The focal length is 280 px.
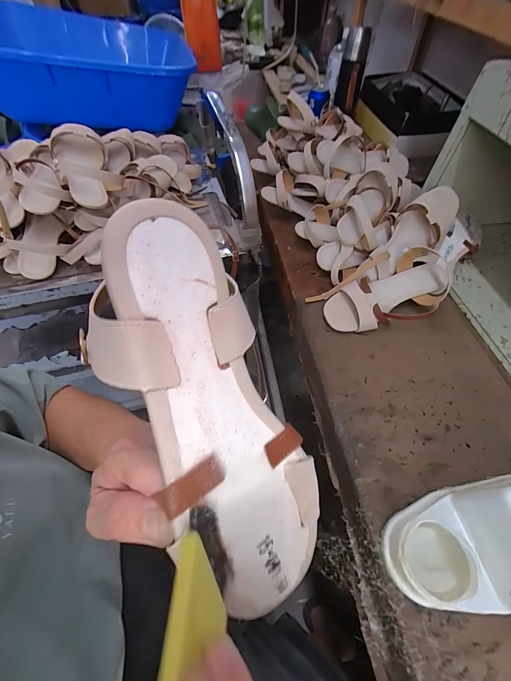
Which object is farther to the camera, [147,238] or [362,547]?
[362,547]

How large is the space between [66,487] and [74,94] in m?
0.945

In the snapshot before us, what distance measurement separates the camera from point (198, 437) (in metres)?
0.130

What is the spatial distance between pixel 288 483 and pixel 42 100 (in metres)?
1.105

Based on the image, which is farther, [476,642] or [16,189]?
[16,189]

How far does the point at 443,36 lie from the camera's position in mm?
835

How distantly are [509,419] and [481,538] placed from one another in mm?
207

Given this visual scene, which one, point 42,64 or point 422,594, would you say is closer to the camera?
point 422,594

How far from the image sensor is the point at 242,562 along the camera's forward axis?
0.146 meters

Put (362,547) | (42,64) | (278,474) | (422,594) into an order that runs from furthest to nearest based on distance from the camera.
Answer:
(42,64) → (362,547) → (422,594) → (278,474)

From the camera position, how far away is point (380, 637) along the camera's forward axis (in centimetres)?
32.6

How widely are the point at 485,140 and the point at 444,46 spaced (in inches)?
26.84

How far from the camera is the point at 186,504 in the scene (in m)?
0.123

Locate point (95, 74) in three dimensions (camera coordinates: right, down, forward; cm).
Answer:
(-38.8, -64.4, 67.4)

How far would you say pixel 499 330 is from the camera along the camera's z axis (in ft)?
1.595

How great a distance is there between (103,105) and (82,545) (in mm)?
971

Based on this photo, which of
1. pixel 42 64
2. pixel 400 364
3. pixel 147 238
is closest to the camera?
pixel 147 238

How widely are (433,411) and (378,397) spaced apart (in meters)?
0.080

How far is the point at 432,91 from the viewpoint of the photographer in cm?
87.4

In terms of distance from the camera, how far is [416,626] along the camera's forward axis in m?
0.284

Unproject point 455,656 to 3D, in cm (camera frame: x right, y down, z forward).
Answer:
(19.6, 31.0, 27.2)

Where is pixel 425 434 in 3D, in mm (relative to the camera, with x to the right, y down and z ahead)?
(240, 132, 393)

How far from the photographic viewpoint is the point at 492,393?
0.425 metres
